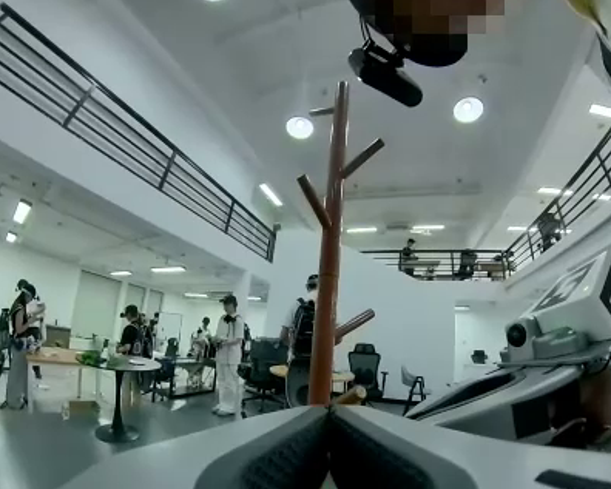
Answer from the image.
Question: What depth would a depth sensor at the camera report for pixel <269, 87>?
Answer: 16.4 feet.

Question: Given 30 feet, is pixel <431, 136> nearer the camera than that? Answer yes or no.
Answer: Yes.

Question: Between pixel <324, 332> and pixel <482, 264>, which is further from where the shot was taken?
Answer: Pixel <482, 264>.

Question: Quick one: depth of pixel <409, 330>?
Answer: 14.0 feet.

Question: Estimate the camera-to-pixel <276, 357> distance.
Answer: 13.8 feet.

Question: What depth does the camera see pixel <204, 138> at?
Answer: 16.4 feet.

